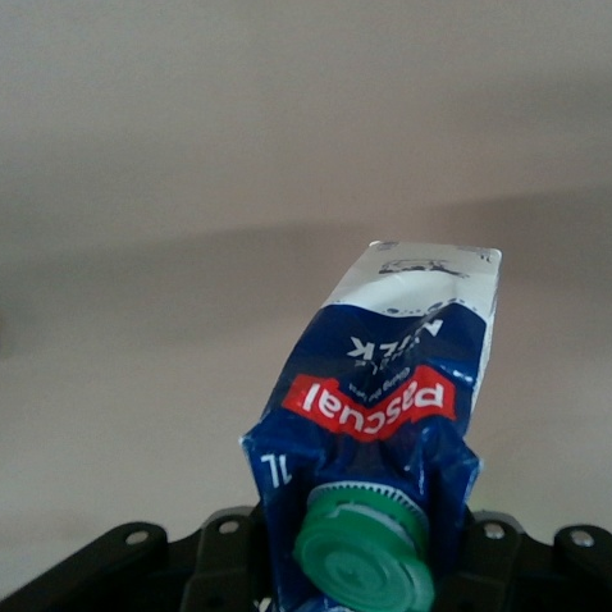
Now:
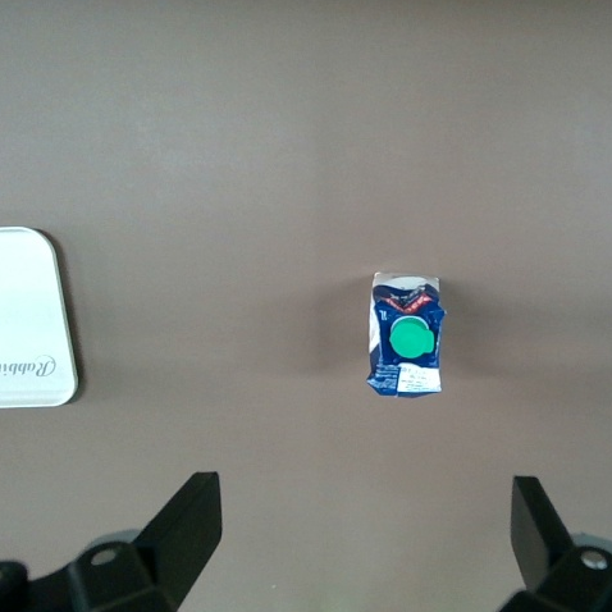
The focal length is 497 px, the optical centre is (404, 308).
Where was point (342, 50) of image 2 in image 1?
out of view
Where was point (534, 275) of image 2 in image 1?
[594, 116]
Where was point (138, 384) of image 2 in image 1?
[64, 331]
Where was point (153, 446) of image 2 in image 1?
[109, 398]
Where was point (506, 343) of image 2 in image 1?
[551, 219]
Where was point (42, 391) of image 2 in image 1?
out of view
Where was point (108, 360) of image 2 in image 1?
[10, 306]
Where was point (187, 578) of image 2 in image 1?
on the gripper
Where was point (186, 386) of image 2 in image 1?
[127, 325]
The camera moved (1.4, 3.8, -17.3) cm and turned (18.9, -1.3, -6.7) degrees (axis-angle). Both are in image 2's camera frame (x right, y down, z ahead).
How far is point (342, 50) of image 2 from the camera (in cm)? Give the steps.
Match in image 1: out of view, so can't triangulate
Depth: about 53.3 cm
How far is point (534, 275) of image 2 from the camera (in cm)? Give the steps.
Match in image 1: (594, 116)
Lens distortion: small
With the camera's turn undone = (594, 116) rotated by (-18.9, 1.3, 6.7) degrees = (606, 310)
Disparity in x = 606 - 534 = 72 px
Pixels from centre = 606 - 404 = 202 px
Depth = (focal length * move right - pixels from centre * move ahead) / disparity = (497 * 1.4 - 202 * (-17.3)) / 72 = (695.8 - (-3494.6)) / 72 = 4190.4 / 72 = 58.2 cm
